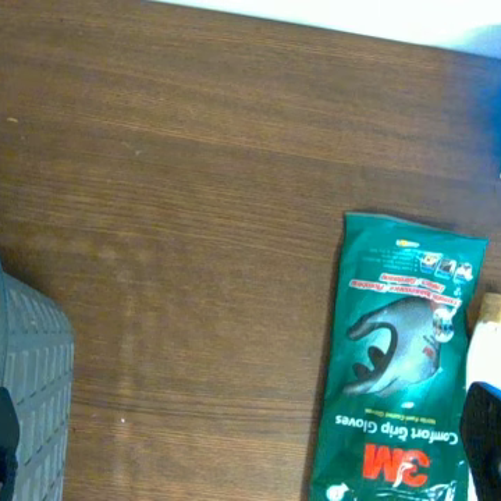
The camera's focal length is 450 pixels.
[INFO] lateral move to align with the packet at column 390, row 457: 13.3 cm to the right
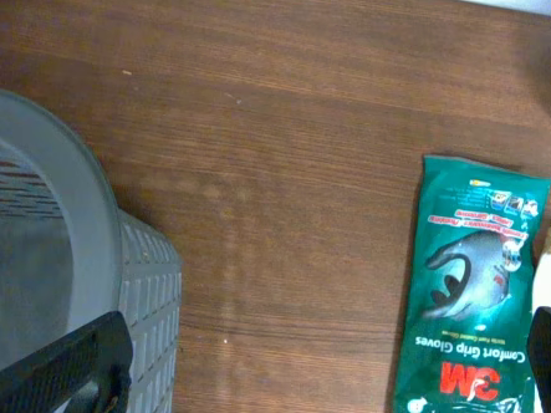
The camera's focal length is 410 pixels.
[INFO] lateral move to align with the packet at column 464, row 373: 13.3 cm to the right
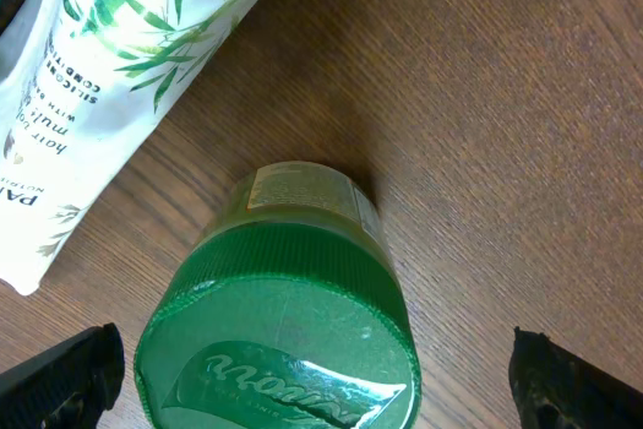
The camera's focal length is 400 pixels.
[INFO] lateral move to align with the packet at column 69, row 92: 6.5 cm to the left
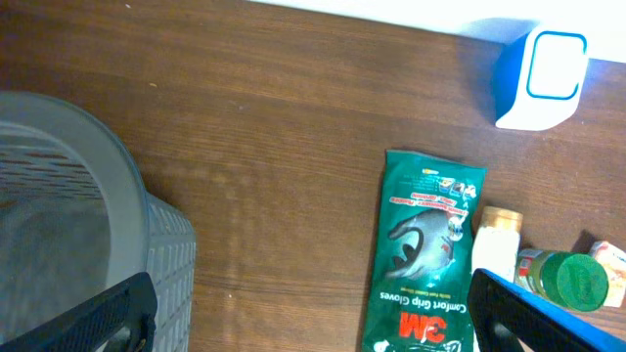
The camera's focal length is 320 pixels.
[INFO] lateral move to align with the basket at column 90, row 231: 28.2 cm to the left
